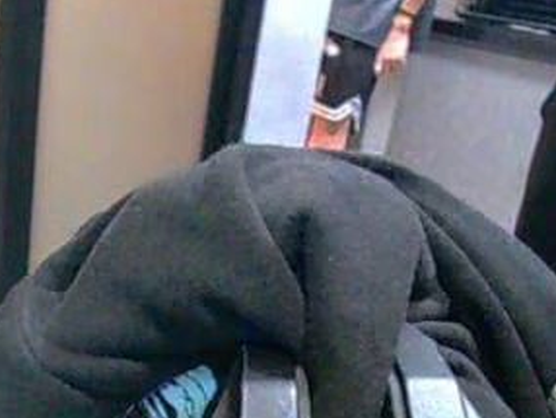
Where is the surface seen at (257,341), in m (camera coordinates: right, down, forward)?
(-0.003, 0.016, 0.093)

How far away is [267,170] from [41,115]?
0.82 meters

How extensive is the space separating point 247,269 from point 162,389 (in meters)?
0.02

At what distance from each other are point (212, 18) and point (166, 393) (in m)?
1.01

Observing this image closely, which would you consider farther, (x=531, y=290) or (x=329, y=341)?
(x=531, y=290)

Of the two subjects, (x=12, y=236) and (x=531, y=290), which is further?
(x=12, y=236)

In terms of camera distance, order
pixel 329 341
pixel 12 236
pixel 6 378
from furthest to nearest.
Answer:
pixel 12 236 > pixel 6 378 > pixel 329 341

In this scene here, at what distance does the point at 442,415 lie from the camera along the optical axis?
80 mm

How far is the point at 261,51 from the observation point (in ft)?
3.76

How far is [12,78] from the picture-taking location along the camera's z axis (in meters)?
0.82

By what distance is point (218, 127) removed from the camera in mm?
1150

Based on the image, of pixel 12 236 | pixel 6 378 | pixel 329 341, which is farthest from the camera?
pixel 12 236

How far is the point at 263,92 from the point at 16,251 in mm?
463

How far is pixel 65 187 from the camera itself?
943mm

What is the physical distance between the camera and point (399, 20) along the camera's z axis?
1831mm

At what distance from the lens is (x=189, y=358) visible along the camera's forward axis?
99 millimetres

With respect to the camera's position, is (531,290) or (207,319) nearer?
(207,319)

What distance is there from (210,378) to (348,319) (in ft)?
0.07

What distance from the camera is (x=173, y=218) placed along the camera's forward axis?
4.18 inches

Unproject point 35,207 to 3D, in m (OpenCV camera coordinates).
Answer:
(-0.289, -0.001, 0.916)

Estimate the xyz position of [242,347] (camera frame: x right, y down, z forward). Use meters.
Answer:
(-0.004, 0.017, 0.094)

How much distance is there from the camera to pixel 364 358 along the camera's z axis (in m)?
0.09
